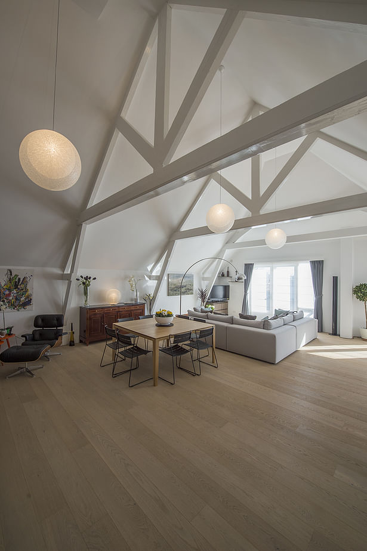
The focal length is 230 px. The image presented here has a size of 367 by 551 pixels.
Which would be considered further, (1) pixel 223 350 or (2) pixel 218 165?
(1) pixel 223 350

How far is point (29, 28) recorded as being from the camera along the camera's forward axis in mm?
2727

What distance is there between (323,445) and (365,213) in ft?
20.8

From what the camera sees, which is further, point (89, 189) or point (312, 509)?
point (89, 189)

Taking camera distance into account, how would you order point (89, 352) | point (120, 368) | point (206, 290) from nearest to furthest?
point (120, 368)
point (89, 352)
point (206, 290)

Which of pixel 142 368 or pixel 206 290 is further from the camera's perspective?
pixel 206 290

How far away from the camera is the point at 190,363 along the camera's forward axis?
4.71 m

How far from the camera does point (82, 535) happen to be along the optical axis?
1.51 metres

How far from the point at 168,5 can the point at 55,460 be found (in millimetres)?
5462

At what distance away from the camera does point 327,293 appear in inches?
290

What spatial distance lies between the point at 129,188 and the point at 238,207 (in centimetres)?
518

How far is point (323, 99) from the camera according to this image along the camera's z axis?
155 centimetres

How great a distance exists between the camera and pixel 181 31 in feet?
11.1

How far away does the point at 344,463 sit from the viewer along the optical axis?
7.01 ft

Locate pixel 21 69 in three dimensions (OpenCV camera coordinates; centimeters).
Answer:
(-211, -268, 295)

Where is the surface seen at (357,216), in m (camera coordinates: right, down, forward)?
(4.89, -1.67, 6.41)

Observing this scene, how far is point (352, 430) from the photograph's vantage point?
2605mm

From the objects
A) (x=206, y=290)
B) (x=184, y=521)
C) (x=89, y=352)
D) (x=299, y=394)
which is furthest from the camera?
(x=206, y=290)

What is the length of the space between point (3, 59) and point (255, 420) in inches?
213

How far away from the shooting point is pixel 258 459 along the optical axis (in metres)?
2.16

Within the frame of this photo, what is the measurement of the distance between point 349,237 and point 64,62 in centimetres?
751

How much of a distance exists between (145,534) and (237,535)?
61cm

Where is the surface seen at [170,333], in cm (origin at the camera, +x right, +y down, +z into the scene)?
(-23, 100, 391)
